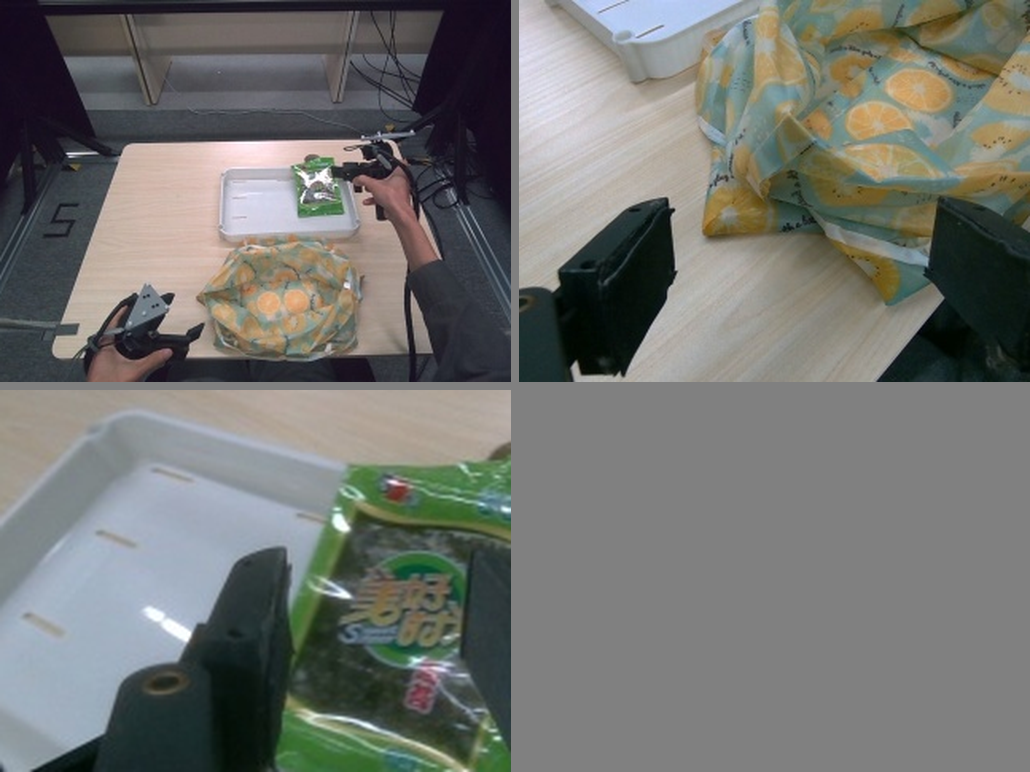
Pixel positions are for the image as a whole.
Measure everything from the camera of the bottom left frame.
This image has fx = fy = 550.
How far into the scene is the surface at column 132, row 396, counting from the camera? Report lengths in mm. 433
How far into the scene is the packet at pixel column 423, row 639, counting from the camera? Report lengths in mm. 219
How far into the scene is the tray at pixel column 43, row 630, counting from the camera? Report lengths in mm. 320
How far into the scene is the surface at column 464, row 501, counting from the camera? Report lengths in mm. 226
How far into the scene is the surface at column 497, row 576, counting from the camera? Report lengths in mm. 83
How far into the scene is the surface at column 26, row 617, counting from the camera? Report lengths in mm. 330
